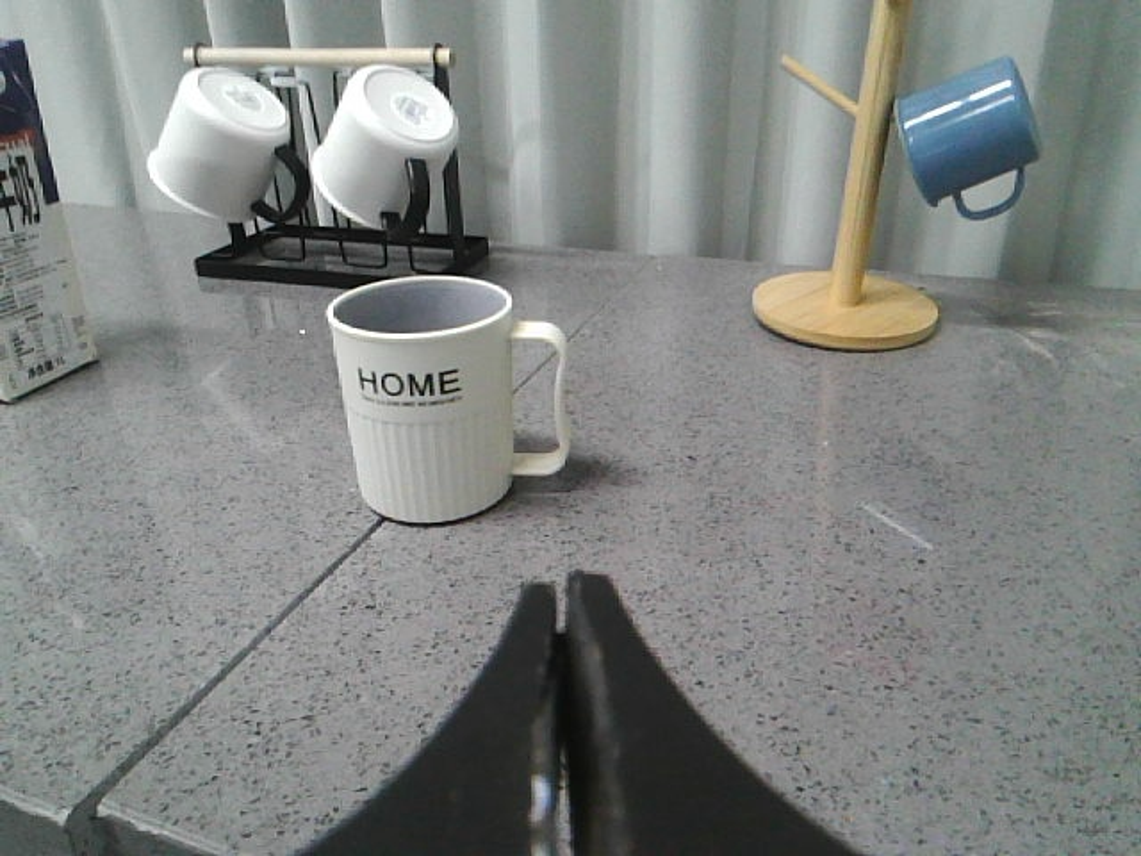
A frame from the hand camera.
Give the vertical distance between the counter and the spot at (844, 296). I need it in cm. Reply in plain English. The spot at (844, 296) is 2.0 centimeters above the counter.
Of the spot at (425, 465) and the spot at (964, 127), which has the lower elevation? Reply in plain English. Of the spot at (425, 465) and the spot at (964, 127), the spot at (425, 465) is lower.
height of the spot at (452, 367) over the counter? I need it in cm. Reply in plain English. Relative to the counter, the height of the spot at (452, 367) is 8.0 centimeters.
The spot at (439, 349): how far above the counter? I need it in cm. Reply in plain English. Measured up from the counter, the spot at (439, 349) is at 8.9 centimeters.
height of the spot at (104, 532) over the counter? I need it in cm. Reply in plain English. Relative to the counter, the height of the spot at (104, 532) is 0.0 centimeters.
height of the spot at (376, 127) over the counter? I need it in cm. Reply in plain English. Measured up from the counter, the spot at (376, 127) is at 13.6 centimeters.
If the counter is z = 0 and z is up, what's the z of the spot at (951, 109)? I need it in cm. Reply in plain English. The spot at (951, 109) is 14.9 centimeters above the counter.
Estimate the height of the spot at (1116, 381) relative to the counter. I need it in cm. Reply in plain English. Relative to the counter, the height of the spot at (1116, 381) is 0.0 centimeters.
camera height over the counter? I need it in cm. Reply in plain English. The camera is 22.8 centimeters above the counter.
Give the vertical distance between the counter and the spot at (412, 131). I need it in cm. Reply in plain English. The spot at (412, 131) is 13.1 centimeters above the counter.
